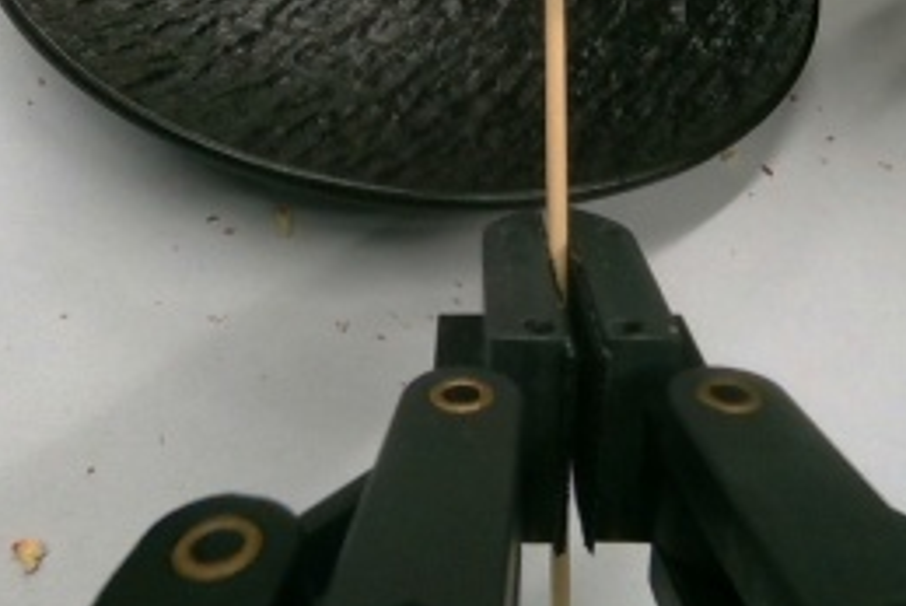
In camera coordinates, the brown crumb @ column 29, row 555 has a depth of 115 millimeters.
